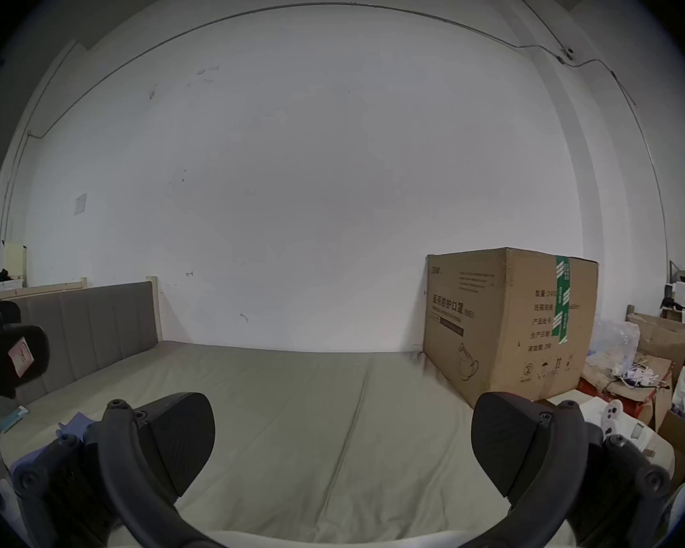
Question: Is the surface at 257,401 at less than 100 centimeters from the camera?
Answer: yes

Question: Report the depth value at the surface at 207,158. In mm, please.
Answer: approximately 1068 millimeters

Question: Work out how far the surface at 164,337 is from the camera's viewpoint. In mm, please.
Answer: approximately 1095 millimeters

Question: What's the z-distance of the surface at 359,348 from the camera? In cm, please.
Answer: approximately 112.3 centimeters

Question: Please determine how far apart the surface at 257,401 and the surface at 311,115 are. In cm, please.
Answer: approximately 134.4 centimeters

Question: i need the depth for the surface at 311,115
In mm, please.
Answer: approximately 1072 millimeters

